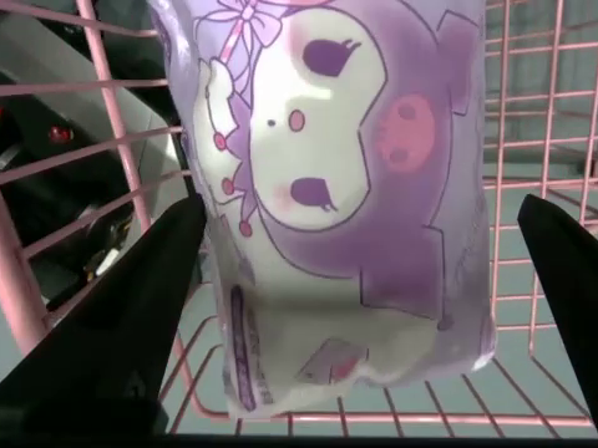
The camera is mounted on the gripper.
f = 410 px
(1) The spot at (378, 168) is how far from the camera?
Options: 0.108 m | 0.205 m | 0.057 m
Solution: 0.108 m
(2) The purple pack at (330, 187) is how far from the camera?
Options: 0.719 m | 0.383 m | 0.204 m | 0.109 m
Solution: 0.109 m
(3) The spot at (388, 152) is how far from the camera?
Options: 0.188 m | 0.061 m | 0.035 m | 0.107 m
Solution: 0.107 m
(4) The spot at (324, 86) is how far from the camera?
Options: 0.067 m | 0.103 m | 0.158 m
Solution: 0.103 m
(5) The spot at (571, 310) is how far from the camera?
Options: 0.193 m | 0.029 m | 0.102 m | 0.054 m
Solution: 0.102 m
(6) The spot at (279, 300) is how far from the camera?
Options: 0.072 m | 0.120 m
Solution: 0.120 m
